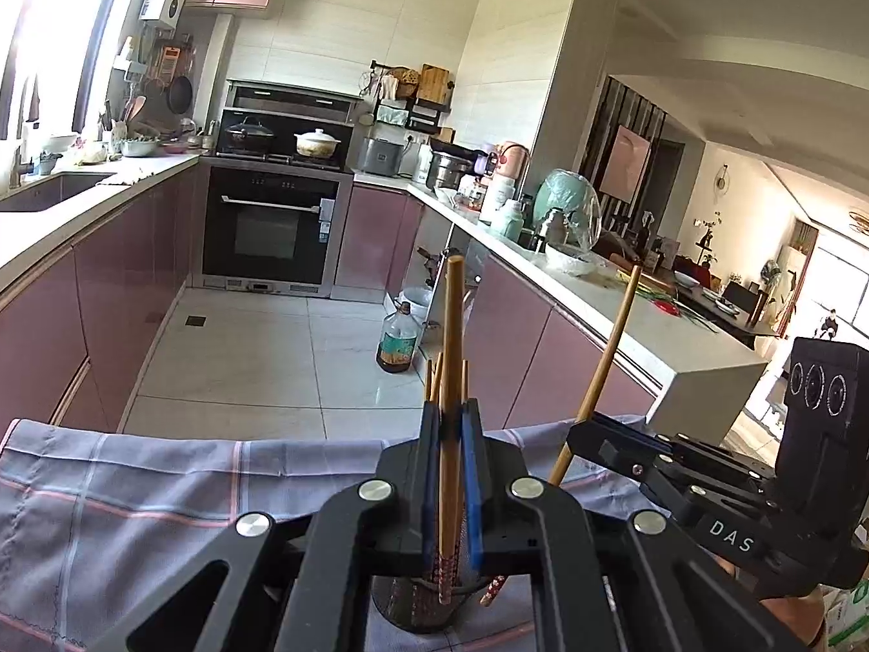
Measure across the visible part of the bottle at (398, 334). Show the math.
Real size ≈ 34.8 cm
Endpoints: (391, 372), (406, 301)
Apparent size = sqrt((406 - 391)^2 + (372 - 301)^2) = 73 px
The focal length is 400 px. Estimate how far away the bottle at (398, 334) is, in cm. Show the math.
Depth = focal length * real size / apparent size = 400 * 34.8 / 73 = 190.7 cm
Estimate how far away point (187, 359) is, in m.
1.475
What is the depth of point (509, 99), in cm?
186.5
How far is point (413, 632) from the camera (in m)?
0.245
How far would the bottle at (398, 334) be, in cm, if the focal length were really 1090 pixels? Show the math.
Depth = focal length * real size / apparent size = 1090 * 34.8 / 73 = 519.6 cm
